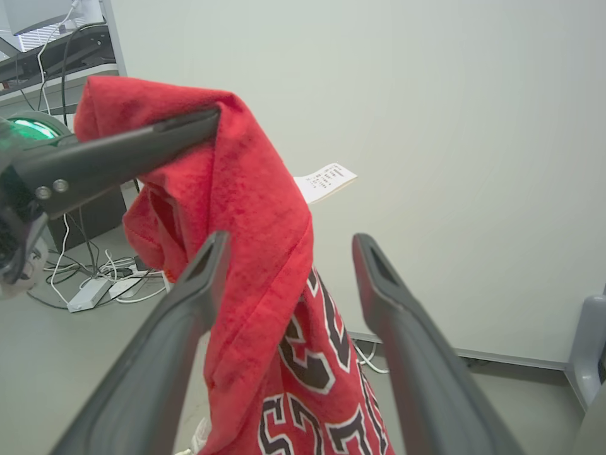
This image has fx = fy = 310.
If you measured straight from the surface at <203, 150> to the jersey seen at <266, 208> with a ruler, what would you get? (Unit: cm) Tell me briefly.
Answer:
Estimated: 3.4 cm.
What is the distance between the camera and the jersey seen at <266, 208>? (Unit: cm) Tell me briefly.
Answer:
Approximately 12.0 cm.
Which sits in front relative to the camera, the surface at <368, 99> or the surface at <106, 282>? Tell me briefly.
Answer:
Pretty sure it's the surface at <368, 99>.
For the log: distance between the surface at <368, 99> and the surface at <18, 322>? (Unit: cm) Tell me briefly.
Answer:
~135.5 cm
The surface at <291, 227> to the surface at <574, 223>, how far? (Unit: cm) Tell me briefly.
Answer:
I'd say 59.9 cm.
